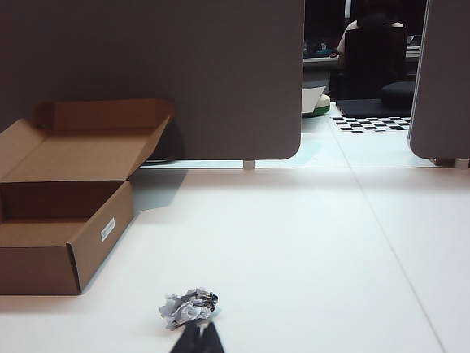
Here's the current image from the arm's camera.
Q: Quick one: is the ball near x=189, y=306 leftward of the tool tip?
A) No
B) Yes
A: B)
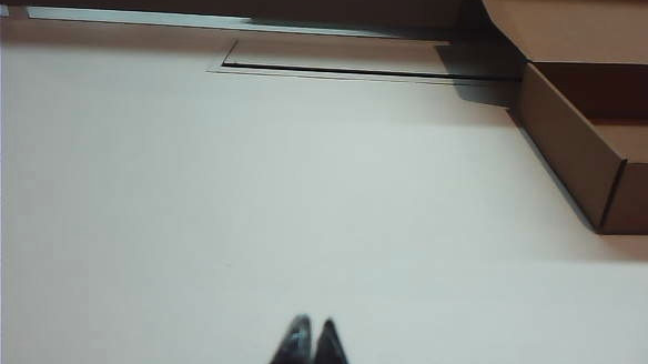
Q: Quick one: is the box near x=623, y=169 leftward of the tool tip?
A) Yes
B) No
A: B)
